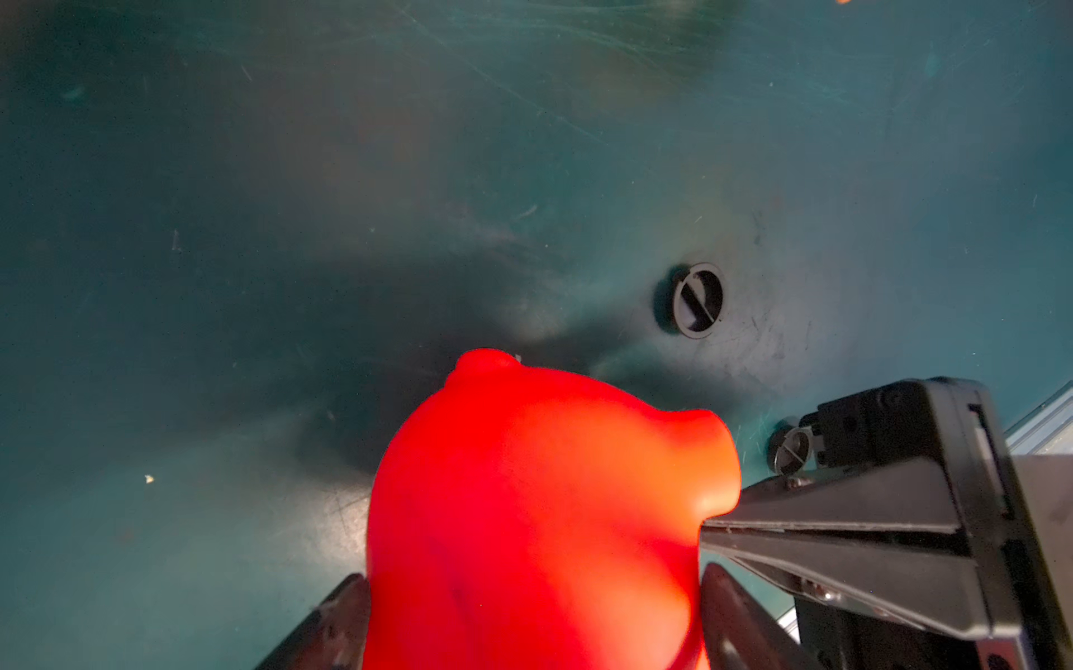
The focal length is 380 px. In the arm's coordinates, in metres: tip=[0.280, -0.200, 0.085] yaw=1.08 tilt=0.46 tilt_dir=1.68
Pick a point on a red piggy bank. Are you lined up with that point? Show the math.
Red piggy bank: pixel (549, 489)
Where the gripper would land: (531, 558)
Offset right in the image ≈ 0.003 m
Offset up in the image ≈ 0.020 m
Image right, in the arm's axes = (cos(yaw), sin(yaw)) = (cos(1.08), sin(1.08)) = (0.471, 0.882)
Image up, in the arm's axes = (-sin(yaw), cos(yaw)) = (-0.882, 0.471)
Move = offset right · image right + offset up · image up = 0.003 · (0.471, 0.882) + 0.020 · (-0.882, 0.471) = (-0.016, 0.012) m
Target = tip + move = (0.280, -0.200) + (-0.016, 0.012) = (0.264, -0.188) m
Length of the move = √((-0.016)² + 0.012²) = 0.02000 m
Lined up (within 0.02 m)? 0.02000 ≥ 0.02, so no
